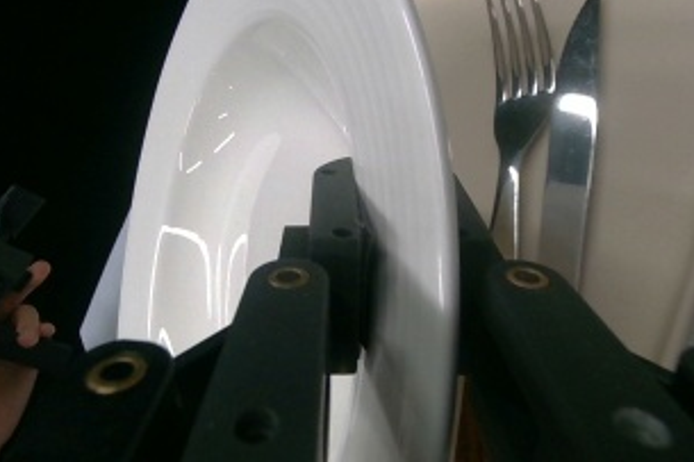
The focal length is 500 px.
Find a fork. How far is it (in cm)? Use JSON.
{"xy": [524, 62], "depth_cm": 18.7}
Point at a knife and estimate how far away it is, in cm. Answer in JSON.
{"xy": [574, 119], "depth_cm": 16.3}
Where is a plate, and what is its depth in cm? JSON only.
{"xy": [296, 89], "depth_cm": 16.4}
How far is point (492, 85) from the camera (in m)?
0.197
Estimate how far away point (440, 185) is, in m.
0.073
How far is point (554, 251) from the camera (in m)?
0.154
